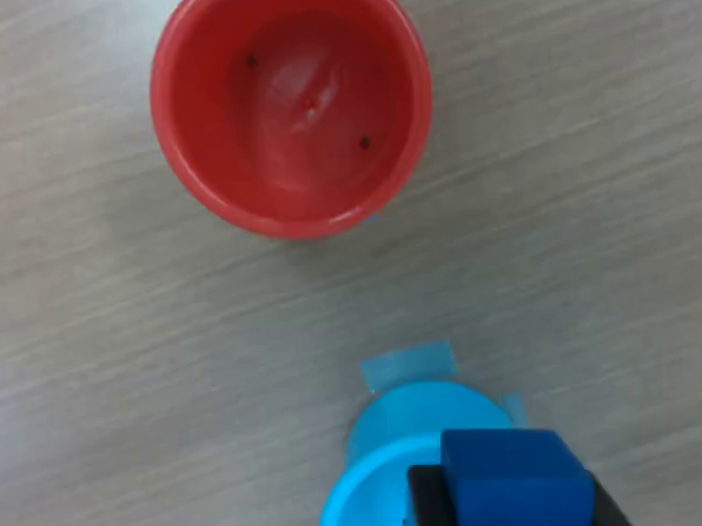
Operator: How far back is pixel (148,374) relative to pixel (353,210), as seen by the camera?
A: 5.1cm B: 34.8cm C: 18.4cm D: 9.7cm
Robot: D
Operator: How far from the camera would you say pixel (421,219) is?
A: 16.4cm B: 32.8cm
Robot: B
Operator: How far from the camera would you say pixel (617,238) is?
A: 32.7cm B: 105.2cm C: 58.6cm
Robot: A
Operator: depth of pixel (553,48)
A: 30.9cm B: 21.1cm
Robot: A
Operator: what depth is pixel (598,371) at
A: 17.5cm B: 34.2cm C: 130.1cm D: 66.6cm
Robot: B
